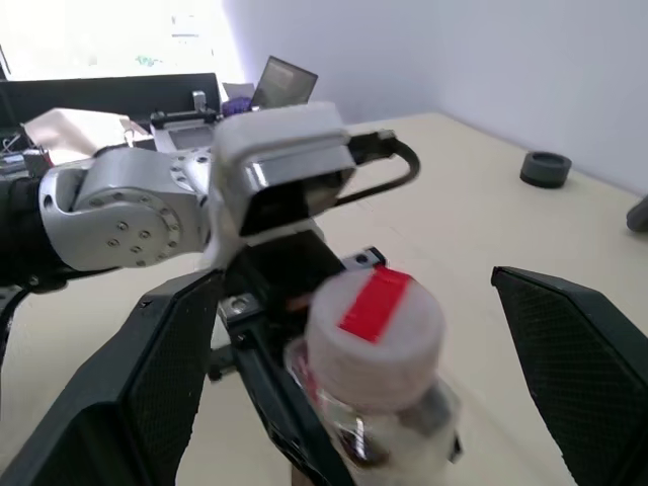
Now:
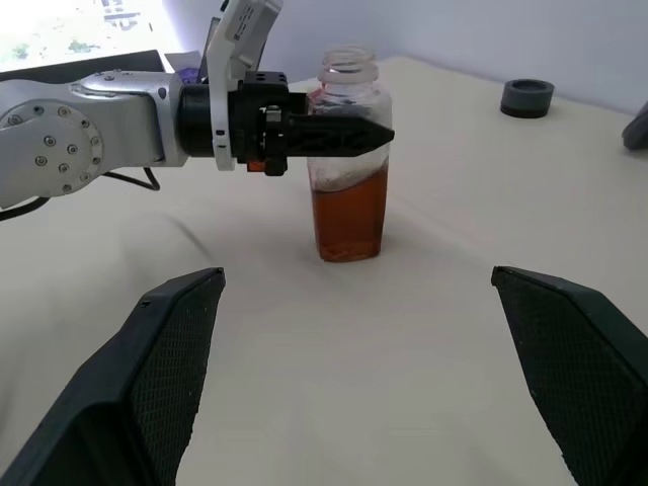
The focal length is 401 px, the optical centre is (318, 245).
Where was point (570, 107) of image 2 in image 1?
[586, 183]
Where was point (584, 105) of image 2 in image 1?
[600, 182]
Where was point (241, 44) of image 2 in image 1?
moved
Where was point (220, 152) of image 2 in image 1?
moved
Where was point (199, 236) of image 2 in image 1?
hidden
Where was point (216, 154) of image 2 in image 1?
moved
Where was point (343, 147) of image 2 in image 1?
moved
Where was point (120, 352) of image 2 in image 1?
on the gripper
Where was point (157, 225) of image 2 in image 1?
hidden
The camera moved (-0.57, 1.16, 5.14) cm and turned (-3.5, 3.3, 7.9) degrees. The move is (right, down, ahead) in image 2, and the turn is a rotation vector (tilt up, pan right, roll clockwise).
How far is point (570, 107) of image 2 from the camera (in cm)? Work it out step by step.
Match in image 1: (586, 183)
Lens distortion: small
Without the rotation = (586, 183) rotated by (3.5, -3.3, -7.9) degrees = (545, 126)
Disparity in x = 545 - 570 = -25 px
Pixels from centre = 545 - 318 = 227 px
Depth = (focal length · move right - pixels from centre · move ahead) / disparity = (401 · (-0.57) - 227 · 5.14) / (-25) = (-228.57 - 1166.78) / (-25) = -1395.35 / (-25) = 55.8 cm
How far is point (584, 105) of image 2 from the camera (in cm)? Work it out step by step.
Match in image 1: (600, 182)
Lens distortion: small
Without the rotation = (600, 182) rotated by (3.5, -3.3, -7.9) degrees = (558, 124)
Disparity in x = 558 - 584 = -26 px
Pixels from centre = 558 - 318 = 240 px
Depth = (focal length · move right - pixels from centre · move ahead) / disparity = (401 · (-0.57) - 240 · 5.14) / (-26) = (-228.57 - 1233.6) / (-26) = -1462.17 / (-26) = 56.2 cm
